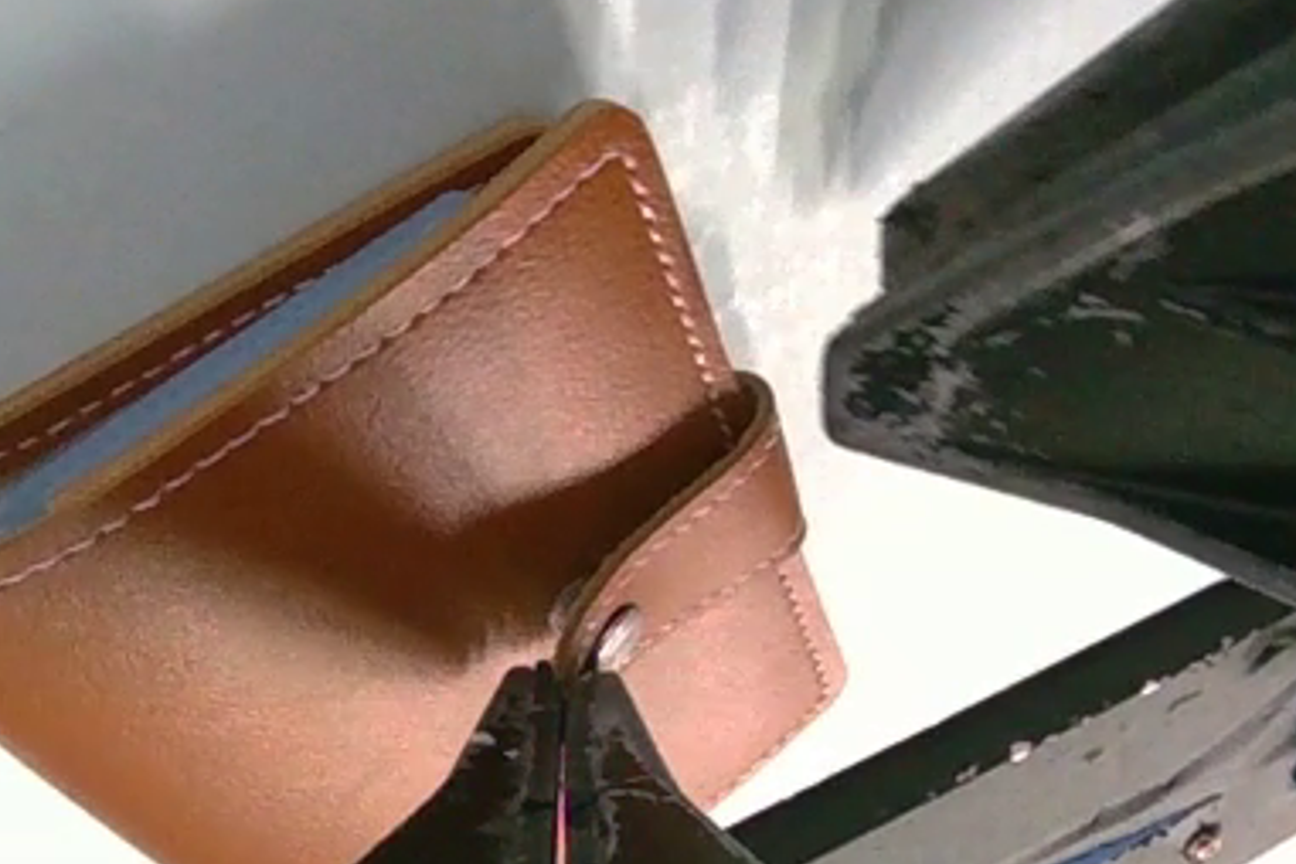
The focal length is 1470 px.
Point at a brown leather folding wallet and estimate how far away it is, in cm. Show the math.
Position in the image: (406, 474)
Edges: (39, 771), (759, 381)
Span in pixels = √((759 - 39)² + (771 - 381)²) = 819 px
Actual span ≈ 8.0 cm
Distance from the camera = focal length · actual span / span in pixels = 1470 · 8.0 / 819 = 14.4 cm
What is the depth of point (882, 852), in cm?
27.2
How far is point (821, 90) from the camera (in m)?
0.146
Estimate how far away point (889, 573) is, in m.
0.214
